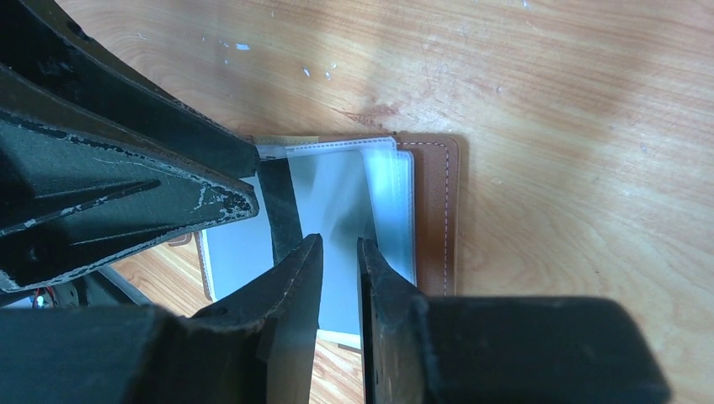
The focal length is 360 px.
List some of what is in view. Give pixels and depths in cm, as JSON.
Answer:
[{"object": "credit cards", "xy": [337, 211], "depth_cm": 15.5}]

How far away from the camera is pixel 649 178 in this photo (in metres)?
0.103

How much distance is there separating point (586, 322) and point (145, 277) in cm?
31.4

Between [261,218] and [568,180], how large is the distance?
0.132 meters

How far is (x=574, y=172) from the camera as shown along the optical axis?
0.367 feet

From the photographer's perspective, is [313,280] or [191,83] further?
[191,83]

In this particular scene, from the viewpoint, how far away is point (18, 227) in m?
0.108

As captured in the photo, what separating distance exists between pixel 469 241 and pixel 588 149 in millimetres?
50

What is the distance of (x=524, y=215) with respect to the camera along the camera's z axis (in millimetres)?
123

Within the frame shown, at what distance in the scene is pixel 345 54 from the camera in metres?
0.140

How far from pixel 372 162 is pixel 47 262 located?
119 millimetres

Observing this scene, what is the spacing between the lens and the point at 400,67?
13.1 centimetres

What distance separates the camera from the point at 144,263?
27.5cm

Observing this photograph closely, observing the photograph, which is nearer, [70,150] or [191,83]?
[70,150]

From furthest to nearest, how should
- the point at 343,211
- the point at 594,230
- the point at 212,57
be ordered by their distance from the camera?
the point at 212,57, the point at 343,211, the point at 594,230

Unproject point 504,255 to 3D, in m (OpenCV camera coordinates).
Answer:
(0.055, 0.020, 0.131)

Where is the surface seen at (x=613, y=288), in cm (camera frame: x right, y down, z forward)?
(8.4, 2.8, 11.5)

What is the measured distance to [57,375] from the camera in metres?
0.030
